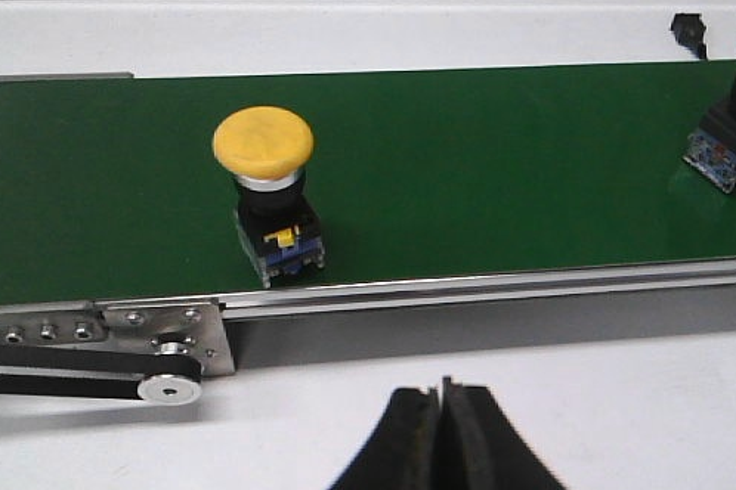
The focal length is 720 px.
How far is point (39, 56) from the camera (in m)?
0.515
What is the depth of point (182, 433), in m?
0.359
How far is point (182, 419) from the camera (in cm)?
36.4
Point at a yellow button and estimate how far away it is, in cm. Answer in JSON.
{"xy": [259, 142], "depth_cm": 28.1}
